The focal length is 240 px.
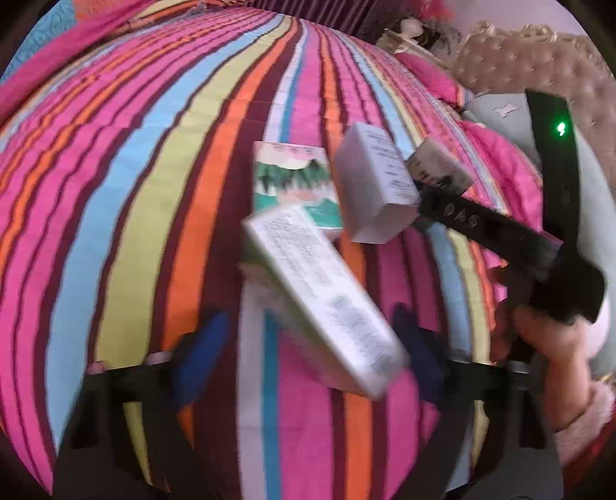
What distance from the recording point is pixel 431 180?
149 millimetres

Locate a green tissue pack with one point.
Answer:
(297,185)

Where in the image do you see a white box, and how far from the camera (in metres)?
[374,185], 0.133 metres

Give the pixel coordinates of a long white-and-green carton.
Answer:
[323, 296]

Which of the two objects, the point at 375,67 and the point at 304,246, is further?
the point at 375,67

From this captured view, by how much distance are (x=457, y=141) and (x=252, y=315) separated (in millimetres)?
529

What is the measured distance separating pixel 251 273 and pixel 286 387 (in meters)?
0.060

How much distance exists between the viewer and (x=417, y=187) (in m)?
0.138

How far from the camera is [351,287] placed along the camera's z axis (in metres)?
0.089

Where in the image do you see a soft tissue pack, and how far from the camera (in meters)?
(439,169), 0.142 meters

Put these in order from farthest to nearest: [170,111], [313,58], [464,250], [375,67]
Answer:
1. [375,67]
2. [313,58]
3. [464,250]
4. [170,111]

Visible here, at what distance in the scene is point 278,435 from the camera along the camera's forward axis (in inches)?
3.53

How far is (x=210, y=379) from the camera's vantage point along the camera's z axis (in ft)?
0.306

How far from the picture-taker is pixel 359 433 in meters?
0.101

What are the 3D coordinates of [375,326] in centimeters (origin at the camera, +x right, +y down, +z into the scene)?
(2.6, 2.9, 8.4)

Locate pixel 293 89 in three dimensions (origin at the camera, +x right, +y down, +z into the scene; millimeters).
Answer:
(-17, -188, 231)

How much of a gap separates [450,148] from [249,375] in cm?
45.4

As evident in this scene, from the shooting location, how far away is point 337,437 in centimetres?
9.7

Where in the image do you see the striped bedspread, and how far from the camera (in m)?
(116,192), 0.112 m

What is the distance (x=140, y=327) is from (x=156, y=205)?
0.072 m

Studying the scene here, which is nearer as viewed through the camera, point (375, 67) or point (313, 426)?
point (313, 426)

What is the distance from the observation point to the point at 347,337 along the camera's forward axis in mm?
80
